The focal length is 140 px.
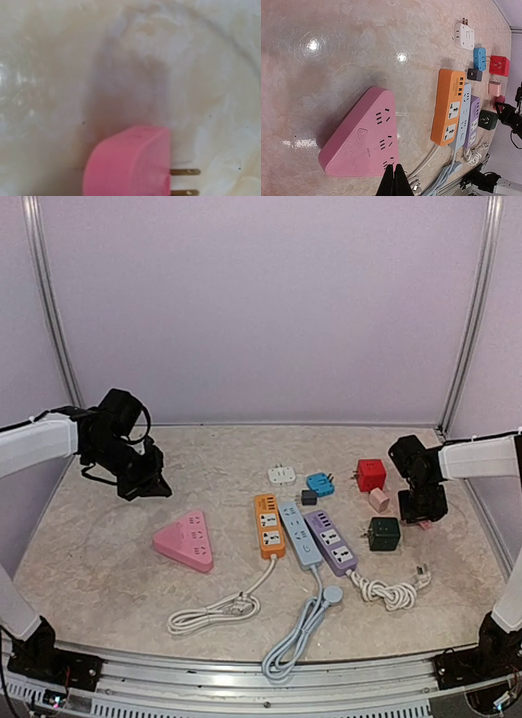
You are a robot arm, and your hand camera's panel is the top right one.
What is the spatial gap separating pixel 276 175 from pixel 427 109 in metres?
0.296

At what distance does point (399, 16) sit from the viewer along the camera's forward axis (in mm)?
198

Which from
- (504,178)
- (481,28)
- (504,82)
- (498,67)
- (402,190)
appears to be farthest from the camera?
(504,178)

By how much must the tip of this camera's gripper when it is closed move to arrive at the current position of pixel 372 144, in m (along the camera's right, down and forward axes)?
(-0.027, 0.009, 0.088)

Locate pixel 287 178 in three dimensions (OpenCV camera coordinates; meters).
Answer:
(-0.165, 0.127, 0.162)

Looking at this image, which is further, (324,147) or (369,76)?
(369,76)

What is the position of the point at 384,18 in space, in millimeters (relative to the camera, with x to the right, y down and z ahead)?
(-10, -116, 188)

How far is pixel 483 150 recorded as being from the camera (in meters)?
0.566

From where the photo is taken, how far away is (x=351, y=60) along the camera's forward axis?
0.180 meters

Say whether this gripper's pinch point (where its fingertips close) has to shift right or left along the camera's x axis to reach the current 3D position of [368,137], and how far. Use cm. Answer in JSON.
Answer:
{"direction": "left", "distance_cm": 3.1}

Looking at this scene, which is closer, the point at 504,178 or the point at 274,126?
the point at 274,126

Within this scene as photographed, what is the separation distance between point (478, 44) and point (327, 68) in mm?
380

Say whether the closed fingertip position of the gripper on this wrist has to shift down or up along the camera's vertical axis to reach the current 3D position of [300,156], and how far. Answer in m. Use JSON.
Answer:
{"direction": "down", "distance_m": 0.035}

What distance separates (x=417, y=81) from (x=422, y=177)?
0.257 m

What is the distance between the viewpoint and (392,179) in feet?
0.242

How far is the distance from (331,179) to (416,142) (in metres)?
0.177

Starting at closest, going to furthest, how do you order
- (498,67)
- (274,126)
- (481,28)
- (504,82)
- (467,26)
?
(274,126), (467,26), (481,28), (498,67), (504,82)

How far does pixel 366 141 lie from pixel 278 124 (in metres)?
0.123

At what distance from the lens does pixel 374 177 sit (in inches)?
9.80

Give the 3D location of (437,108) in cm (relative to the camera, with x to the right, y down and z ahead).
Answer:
(9.2, 2.1, 28.0)

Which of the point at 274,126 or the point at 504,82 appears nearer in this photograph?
the point at 274,126

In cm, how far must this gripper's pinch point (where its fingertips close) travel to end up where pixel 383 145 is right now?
10.4

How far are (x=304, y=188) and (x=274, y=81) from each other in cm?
18.1

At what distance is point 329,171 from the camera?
14.5 centimetres

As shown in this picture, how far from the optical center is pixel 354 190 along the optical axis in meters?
0.232

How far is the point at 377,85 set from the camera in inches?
8.24

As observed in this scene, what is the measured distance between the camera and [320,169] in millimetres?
189
